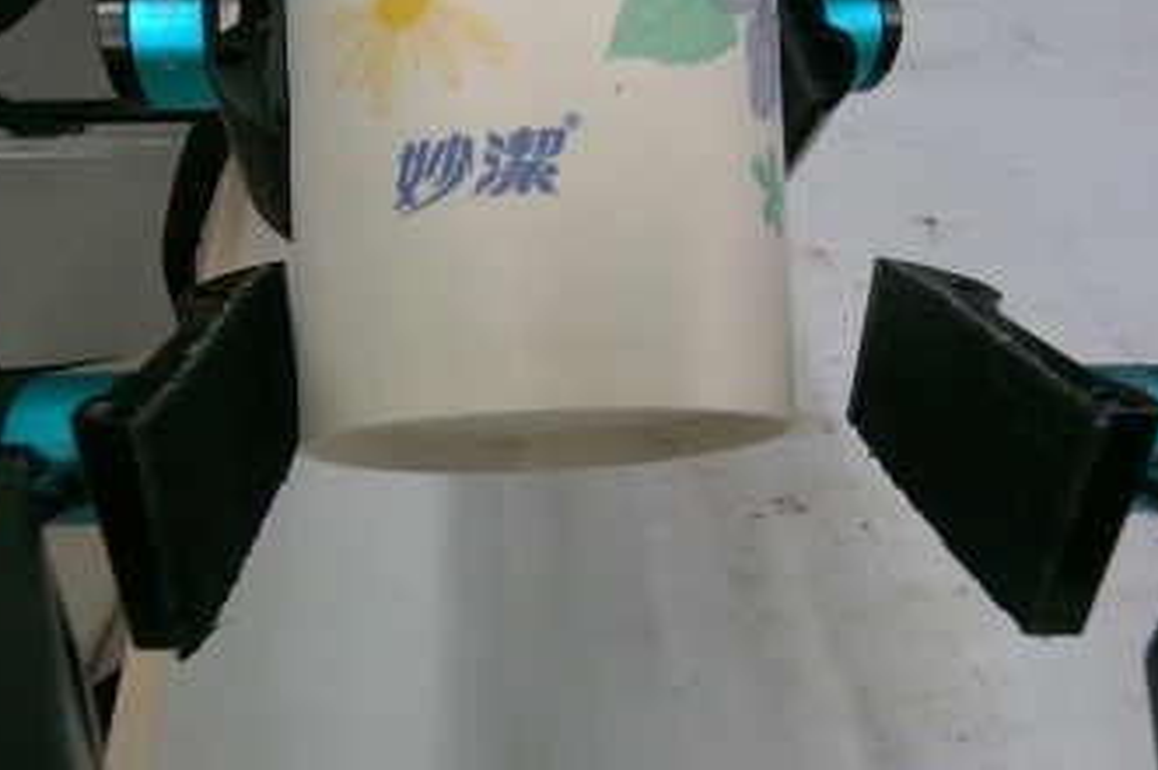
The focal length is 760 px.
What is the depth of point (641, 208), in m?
0.07
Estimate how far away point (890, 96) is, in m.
0.35
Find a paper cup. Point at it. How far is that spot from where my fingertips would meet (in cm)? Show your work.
Where the fingertips would meet: pixel (576, 393), depth ≈ 11.2 cm
Paper cup: pixel (540, 292), depth ≈ 7.6 cm
Forward = object depth - fingertip depth = 7.6 - 11.2 = -3.6 cm
Right of the fingertips ≈ -0.6 cm
Down from the fingertips ≈ -1.2 cm
Distance = √(forward² + right² + down²) = √((-3.6)² + (-0.6)² + (-1.2)²) = 3.8 cm
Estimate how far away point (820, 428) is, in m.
0.23
